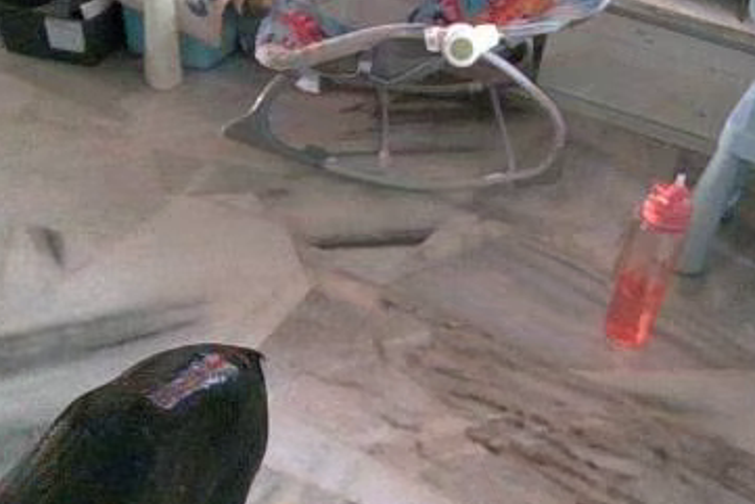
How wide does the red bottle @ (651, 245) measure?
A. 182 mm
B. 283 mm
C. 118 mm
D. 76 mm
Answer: D. 76 mm
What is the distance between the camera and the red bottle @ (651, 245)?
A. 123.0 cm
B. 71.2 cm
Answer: A. 123.0 cm
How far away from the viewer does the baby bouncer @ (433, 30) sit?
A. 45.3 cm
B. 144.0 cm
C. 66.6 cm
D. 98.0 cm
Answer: B. 144.0 cm
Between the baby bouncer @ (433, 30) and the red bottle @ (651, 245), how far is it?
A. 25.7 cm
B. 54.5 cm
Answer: B. 54.5 cm
